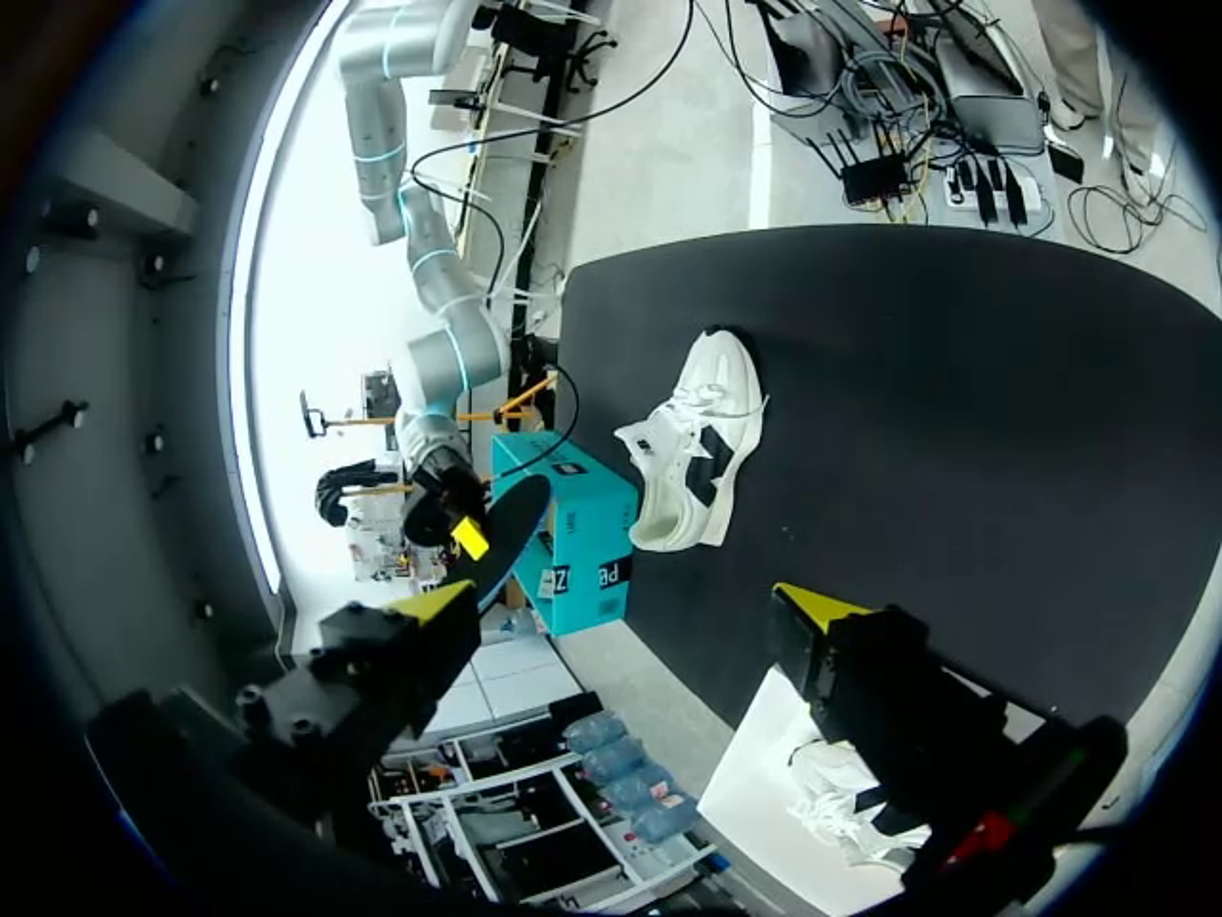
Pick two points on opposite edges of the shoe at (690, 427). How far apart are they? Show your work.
Actual size ≈ 27.9 cm
Opposite edges: (646, 549), (725, 332)
Apparent size = √((725 − 646)² + (549 − 332)²) = 231 px
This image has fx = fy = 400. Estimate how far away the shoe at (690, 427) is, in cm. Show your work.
Depth = focal length × actual size / apparent size = 400 × 27.9 / 231 = 48.3 cm
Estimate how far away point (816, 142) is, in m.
0.780
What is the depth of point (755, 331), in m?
0.458
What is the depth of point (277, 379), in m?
2.320
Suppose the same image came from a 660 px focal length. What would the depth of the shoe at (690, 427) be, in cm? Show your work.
Depth = focal length × actual size / apparent size = 660 × 27.9 / 231 = 79.7 cm
